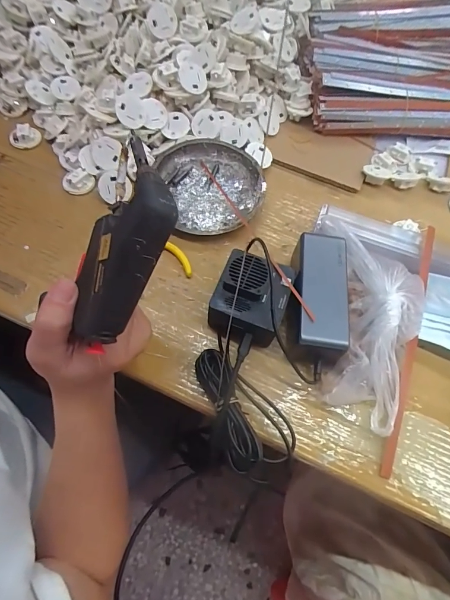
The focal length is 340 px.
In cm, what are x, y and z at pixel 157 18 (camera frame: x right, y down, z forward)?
(-9.0, -37.6, 45.6)

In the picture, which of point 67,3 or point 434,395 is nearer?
point 434,395

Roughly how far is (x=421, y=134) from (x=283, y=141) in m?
0.207

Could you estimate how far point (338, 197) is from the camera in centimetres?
46.3

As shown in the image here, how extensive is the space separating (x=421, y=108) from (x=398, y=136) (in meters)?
0.042

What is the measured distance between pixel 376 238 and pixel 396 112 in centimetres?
21.6

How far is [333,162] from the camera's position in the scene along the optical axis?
1.563ft

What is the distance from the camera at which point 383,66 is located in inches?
19.89

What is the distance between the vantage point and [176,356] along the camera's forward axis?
1.156 ft

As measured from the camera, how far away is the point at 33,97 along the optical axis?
1.501ft

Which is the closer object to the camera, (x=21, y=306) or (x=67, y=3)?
(x=21, y=306)

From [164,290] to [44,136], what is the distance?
0.276 m

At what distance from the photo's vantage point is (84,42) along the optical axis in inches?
18.99

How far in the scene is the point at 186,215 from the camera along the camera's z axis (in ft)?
1.392

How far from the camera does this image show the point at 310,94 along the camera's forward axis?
504 millimetres

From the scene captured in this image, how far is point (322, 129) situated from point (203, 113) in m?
0.175

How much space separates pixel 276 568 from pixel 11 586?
0.894 meters

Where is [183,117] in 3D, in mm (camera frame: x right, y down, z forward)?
(-55, -241, 452)

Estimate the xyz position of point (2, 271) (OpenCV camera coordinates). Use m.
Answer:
(-0.245, -0.032, 0.374)

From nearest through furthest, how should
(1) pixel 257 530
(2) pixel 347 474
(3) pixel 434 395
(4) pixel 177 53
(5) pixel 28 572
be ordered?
(5) pixel 28 572 < (2) pixel 347 474 < (3) pixel 434 395 < (4) pixel 177 53 < (1) pixel 257 530

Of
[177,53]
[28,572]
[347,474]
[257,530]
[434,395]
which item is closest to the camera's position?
[28,572]

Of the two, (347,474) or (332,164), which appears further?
(332,164)

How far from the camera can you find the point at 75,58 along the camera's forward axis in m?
0.481
